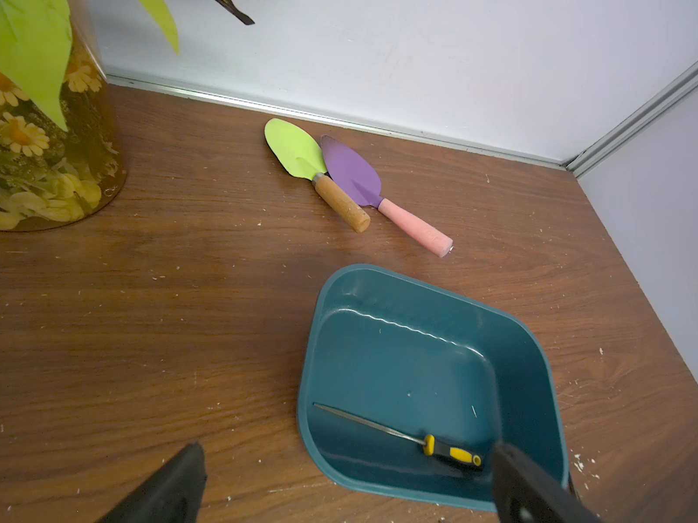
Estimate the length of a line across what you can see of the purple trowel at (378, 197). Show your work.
Physical span ≈ 21.0 cm
Opposite edges: (320, 144), (442, 256)
Span in the image = √((442 - 320)² + (256 - 144)²) = 166 px
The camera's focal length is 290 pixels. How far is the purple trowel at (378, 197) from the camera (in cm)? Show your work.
Depth = focal length × physical span / span in the image = 290 × 21.0 / 166 = 36.7 cm
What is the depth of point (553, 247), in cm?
51.9
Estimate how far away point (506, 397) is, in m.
0.323
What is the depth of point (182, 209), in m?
0.299
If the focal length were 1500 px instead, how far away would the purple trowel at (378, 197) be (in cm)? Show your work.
Depth = focal length × physical span / span in the image = 1500 × 21.0 / 166 = 189.8 cm
